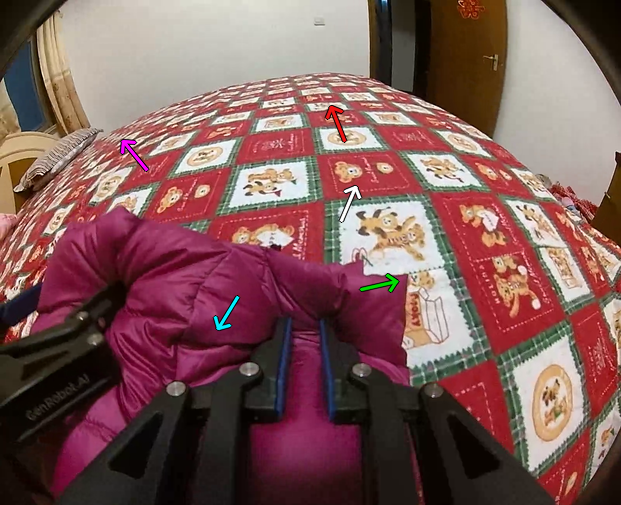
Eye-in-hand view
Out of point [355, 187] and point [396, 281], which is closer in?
point [396, 281]

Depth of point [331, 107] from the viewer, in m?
about 0.409 meters

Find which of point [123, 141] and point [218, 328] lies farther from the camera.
point [123, 141]

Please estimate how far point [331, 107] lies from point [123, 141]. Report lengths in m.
about 0.612 meters

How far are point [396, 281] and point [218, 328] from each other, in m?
about 0.090 meters

